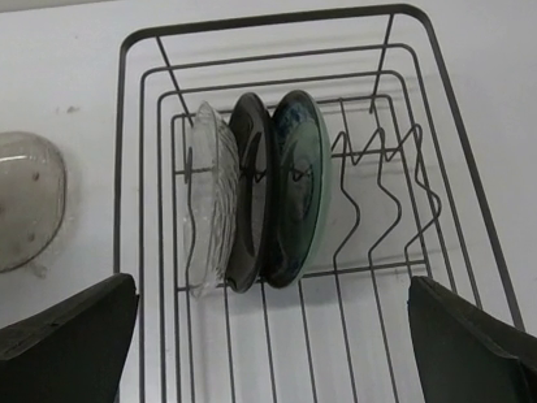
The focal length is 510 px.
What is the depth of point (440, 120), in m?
0.502
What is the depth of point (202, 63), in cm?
52.3
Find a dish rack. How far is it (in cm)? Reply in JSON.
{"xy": [382, 369], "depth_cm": 40.7}
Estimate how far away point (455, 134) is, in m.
0.496
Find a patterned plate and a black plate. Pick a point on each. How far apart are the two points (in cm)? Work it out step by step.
Patterned plate: pixel (302, 181), depth ≈ 34.9 cm
Black plate: pixel (248, 194), depth ≈ 36.2 cm
Difference in the image plane ≈ 3.8 cm
Depth difference = 36.2 − 34.9 = 1.3 cm
Straight-line distance = √(difference in the image plane² + depth difference²) = √(3.8² + 1.3²) = 4.0 cm
